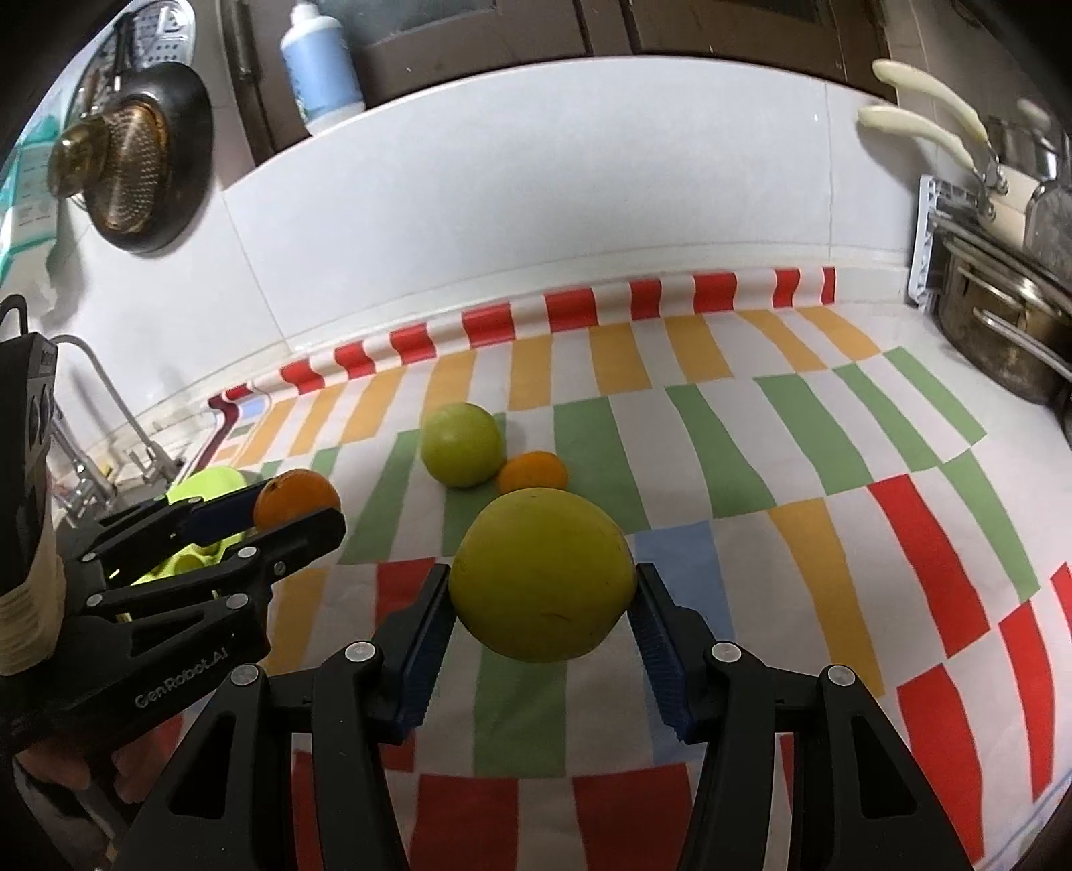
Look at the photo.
Which half of a mirrored copy of this photo contains the part of the striped cloth seen at (x=824, y=485), left or right?
Left.
The striped cloth seen at (x=824, y=485) gets reached by a sideways scan starting at the image centre if the scan goes which way, right or left?
Right.
